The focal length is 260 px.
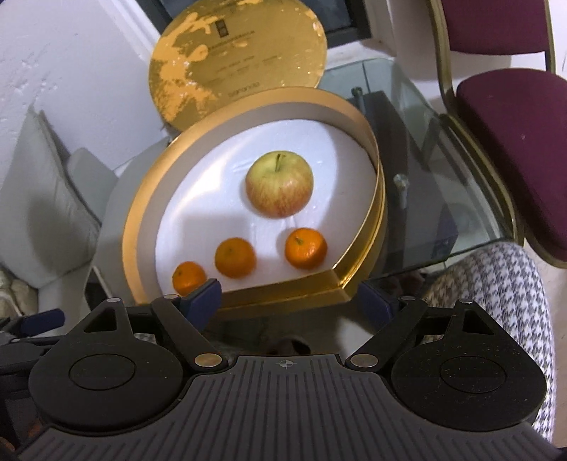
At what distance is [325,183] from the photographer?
335 mm

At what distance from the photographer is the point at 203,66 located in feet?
1.42

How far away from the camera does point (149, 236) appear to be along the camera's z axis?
0.40 m

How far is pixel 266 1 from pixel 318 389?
61.0cm

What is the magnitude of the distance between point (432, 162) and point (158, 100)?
0.52m

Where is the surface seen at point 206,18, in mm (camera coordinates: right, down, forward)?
(-176, -443, 407)

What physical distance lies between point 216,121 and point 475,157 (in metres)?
0.44

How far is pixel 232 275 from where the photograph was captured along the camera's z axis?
294 millimetres

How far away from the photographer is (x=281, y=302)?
250 mm

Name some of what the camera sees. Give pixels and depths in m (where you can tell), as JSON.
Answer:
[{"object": "round gold box", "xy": [131, 213], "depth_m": 0.374}, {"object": "glass table", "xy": [414, 149]}, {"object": "maroon chair", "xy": [514, 135]}, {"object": "yellow-red apple", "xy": [279, 188], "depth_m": 0.280}]

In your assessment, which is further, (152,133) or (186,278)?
(152,133)

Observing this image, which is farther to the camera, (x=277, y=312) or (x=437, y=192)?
(x=437, y=192)

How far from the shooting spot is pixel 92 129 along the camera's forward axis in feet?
1.82

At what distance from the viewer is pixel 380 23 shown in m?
0.46

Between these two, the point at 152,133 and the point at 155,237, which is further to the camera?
the point at 152,133

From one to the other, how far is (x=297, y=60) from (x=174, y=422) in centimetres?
52.1

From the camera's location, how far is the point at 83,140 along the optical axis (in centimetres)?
56.5

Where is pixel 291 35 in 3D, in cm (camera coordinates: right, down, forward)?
(0.3, -37.2, 41.0)
